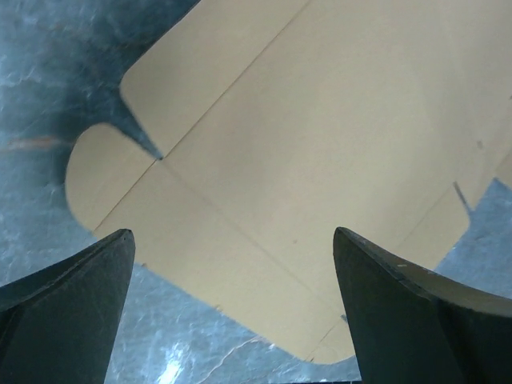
1. I need to line up with the cardboard at (340, 144). How far sideways, in centimetres?
8.5 cm to the right
2. Along the approach axis only, how far from the fingertips to the cardboard at (340, 144), in centimetres?
12.4 cm
